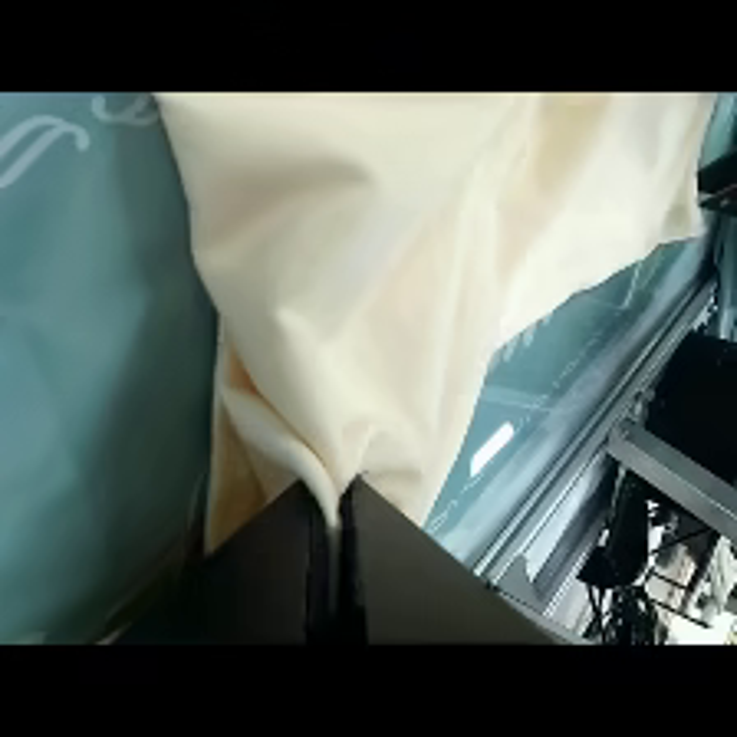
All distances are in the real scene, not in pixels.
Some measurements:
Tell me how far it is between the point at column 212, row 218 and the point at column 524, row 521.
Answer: Approximately 356 millimeters
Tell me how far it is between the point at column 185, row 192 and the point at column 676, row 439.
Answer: Approximately 478 millimeters
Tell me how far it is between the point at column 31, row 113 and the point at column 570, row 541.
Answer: Approximately 519 millimeters
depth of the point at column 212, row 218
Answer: Approximately 165 millimeters
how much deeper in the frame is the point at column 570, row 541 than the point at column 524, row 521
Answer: Approximately 105 millimeters
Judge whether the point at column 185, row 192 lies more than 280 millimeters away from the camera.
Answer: No
